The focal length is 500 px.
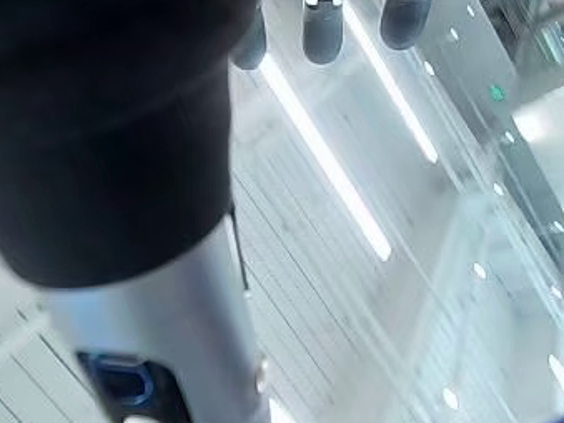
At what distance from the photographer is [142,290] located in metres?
0.069

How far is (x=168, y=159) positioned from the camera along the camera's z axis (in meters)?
0.067

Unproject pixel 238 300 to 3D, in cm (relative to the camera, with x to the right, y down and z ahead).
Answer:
(-0.7, 1.4, 8.0)

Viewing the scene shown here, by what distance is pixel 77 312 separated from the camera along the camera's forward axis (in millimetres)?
69

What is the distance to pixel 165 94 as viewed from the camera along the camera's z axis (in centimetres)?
6.4

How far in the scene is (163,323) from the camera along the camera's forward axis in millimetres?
71

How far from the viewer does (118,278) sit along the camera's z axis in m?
0.067

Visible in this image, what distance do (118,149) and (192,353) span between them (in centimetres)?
3.1

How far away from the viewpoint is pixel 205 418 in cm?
7.8

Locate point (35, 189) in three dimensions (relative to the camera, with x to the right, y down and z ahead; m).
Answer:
(-0.031, -0.003, 0.062)

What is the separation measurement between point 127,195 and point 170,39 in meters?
0.021

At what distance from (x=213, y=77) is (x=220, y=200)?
0.018 m

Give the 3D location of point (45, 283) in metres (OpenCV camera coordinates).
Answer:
(-0.033, 0.010, 0.069)

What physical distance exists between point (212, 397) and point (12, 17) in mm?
58

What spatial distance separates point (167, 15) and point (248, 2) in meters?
0.012

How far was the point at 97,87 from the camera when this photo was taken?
58 mm

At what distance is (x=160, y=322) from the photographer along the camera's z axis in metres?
0.071

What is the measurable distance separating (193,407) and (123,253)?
0.027 metres
